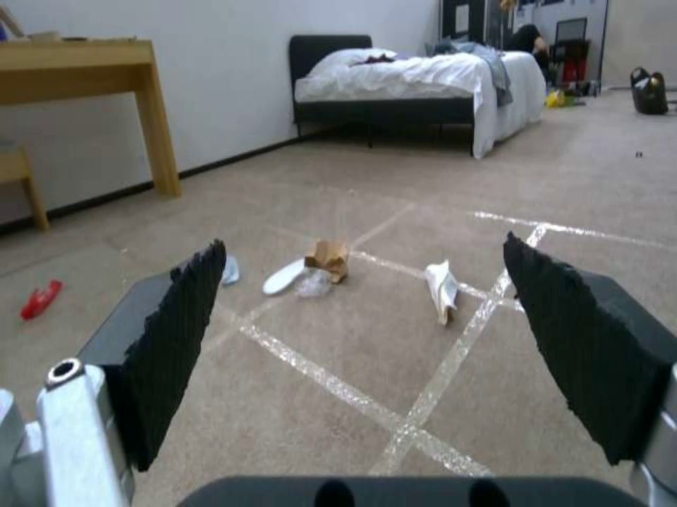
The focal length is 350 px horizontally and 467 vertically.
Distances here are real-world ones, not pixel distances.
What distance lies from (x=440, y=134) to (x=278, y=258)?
2.487 meters

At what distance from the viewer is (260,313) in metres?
1.157

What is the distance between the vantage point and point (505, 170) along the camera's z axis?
2.240 metres

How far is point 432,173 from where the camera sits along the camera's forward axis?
91.82 inches

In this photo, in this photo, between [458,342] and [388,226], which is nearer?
[458,342]

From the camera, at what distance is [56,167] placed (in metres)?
2.279

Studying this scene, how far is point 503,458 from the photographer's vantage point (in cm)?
65.8

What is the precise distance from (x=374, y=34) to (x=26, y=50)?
3.773 meters

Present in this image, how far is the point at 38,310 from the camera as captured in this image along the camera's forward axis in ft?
4.175

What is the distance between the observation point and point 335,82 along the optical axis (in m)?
3.327

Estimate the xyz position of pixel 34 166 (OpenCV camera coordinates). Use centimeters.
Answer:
(-196.2, -40.9, 219.6)

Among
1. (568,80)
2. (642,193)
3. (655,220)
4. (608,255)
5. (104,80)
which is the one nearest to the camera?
(608,255)

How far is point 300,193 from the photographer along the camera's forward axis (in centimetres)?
223.2

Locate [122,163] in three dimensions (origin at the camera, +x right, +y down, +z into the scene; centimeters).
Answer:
(-163.7, -49.6, 257.0)

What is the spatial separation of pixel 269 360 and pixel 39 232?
199.8 cm

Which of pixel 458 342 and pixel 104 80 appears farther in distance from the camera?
pixel 104 80

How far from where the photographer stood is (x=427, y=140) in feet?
10.671

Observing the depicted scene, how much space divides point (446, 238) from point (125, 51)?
2.130m

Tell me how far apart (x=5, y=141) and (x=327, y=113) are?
243.2 cm

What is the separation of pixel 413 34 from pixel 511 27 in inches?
64.69

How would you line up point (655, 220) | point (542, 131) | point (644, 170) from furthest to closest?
point (542, 131)
point (644, 170)
point (655, 220)

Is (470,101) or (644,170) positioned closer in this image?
(644,170)

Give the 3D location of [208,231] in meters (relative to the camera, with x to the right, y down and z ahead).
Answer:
(-0.705, -0.082, 1.837)
